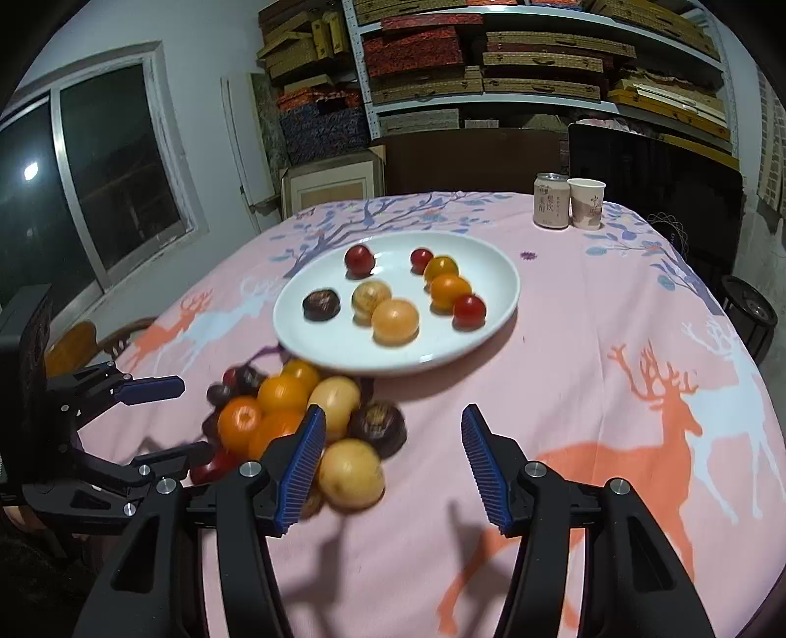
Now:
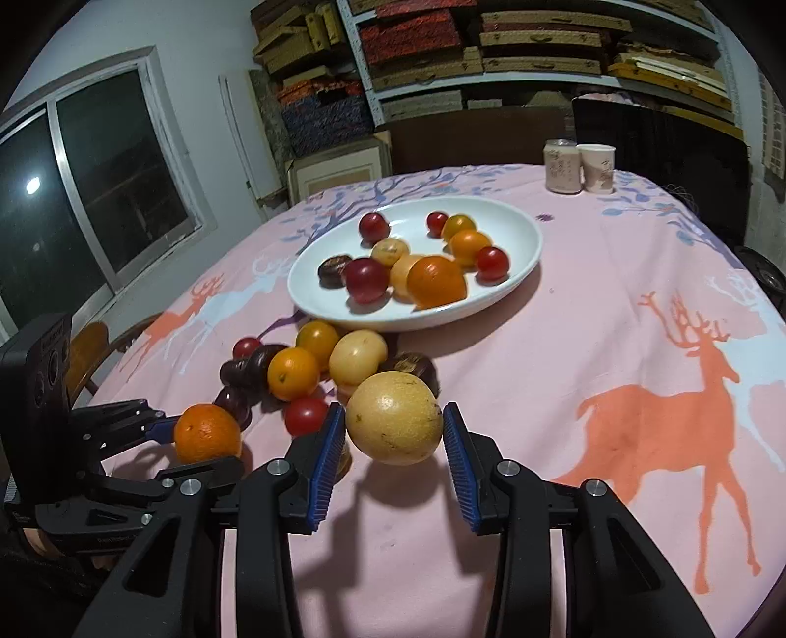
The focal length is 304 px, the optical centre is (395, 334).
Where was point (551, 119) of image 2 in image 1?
[546, 143]
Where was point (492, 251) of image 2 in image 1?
[470, 298]
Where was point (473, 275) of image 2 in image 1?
[450, 320]
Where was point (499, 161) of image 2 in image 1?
[490, 187]
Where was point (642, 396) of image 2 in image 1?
[597, 451]
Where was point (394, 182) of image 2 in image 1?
[384, 204]
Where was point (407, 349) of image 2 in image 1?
[382, 393]
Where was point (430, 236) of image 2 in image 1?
[413, 272]
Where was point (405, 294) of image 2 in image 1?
[383, 339]
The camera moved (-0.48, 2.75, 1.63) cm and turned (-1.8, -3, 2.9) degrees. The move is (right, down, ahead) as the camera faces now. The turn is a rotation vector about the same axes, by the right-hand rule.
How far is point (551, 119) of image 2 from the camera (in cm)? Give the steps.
In image 1: (546, 143)
Lens distortion: too large to triangulate
Depth ≈ 91.6 cm
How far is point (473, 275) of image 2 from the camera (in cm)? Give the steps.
In image 1: (450, 320)
Lens distortion: small
Without the rotation = (450, 320) rotated by (1.8, 3, -2.9) degrees = (466, 307)
Disparity in y = 307 - 275 = 32 px
Pixels from centre = 307 - 334 = -27 px
Depth = (focal length · move down - pixels from centre · move ahead) / disparity = (304 · 2.75 - (-27) · 1.63) / 32 = (836 - (-44.01)) / 32 = 880.01 / 32 = 27.5 cm
